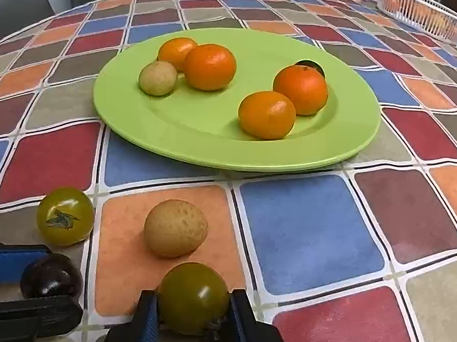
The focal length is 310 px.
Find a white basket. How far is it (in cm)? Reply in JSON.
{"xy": [421, 9], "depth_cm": 43.5}
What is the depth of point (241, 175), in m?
0.18
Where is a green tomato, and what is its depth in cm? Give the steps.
Position in the image: (65, 216)
Edge pixels: (62, 187), (68, 246)
Apparent size = sqrt((68 - 62)^2 + (246 - 187)^2) = 59 px
Actual size: about 2.8 cm
Depth = focal length * actual size / apparent size = 310 * 2.8 / 59 = 14.7 cm
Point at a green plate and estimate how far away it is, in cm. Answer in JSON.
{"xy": [214, 139], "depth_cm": 17.8}
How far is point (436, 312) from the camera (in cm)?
12.0
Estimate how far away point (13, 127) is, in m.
0.22
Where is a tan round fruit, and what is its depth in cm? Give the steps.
Position in the image: (176, 228)
Edge pixels: (143, 229), (208, 229)
Apparent size = 208 - 143 = 65 px
Actual size: about 2.9 cm
Depth = focal length * actual size / apparent size = 310 * 2.9 / 65 = 13.8 cm
